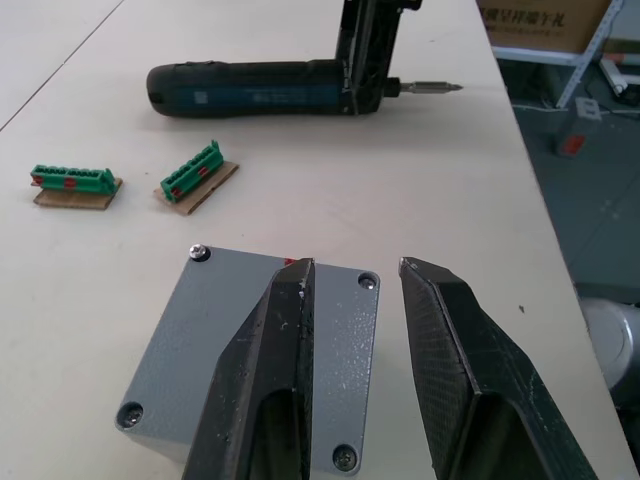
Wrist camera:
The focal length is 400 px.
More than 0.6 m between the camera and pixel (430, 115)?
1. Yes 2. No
2
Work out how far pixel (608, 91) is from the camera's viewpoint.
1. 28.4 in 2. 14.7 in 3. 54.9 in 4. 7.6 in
3
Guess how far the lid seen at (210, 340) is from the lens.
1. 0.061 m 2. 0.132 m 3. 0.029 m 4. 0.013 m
2
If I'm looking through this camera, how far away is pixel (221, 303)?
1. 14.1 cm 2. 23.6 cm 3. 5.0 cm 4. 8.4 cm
1
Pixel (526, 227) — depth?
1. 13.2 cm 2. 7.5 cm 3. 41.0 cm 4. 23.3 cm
4
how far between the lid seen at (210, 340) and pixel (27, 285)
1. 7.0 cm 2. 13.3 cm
2
